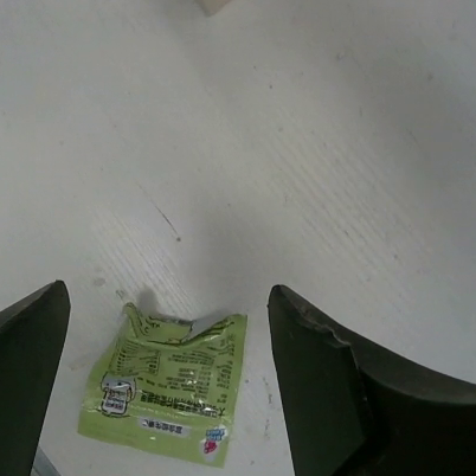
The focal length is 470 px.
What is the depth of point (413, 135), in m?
0.243
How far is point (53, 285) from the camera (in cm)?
13.9
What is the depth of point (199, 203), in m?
0.265
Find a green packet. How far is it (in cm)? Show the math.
Location: (163, 391)
Edge pixels: (95, 364), (237, 392)
Size in pixels = √((237 − 95)² + (392 − 364)²) = 145 px
Actual size ≈ 8.5 cm
Distance from the camera = focal length × actual size / size in pixels = 470 × 8.5 / 145 = 27.6 cm
